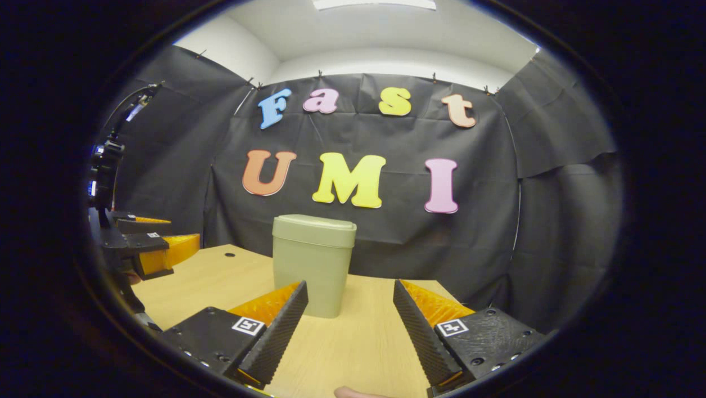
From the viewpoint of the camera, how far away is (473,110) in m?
0.770

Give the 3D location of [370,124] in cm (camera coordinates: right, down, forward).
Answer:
(9.8, -47.8, 92.5)

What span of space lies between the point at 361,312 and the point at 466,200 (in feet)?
2.389

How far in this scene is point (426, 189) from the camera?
812mm

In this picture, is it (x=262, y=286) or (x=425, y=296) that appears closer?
(x=425, y=296)

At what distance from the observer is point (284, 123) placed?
0.985 m

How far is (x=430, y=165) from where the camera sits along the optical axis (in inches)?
32.33

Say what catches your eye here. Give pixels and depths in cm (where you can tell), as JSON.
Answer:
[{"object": "table", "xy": [352, 346]}, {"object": "bin", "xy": [312, 267], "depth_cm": 37.8}]

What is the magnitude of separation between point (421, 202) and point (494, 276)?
2.123ft

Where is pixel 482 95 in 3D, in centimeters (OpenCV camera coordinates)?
(86.0, -80.5, 75.4)

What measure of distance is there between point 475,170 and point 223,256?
4.442 feet

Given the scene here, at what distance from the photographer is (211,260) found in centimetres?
55.8

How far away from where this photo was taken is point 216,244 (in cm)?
90.4

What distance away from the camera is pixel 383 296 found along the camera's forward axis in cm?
56.6

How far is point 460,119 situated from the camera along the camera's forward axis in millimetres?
793

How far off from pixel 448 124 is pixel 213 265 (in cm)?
139.9

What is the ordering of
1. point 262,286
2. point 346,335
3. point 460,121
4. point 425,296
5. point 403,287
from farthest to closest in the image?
1. point 460,121
2. point 262,286
3. point 346,335
4. point 403,287
5. point 425,296
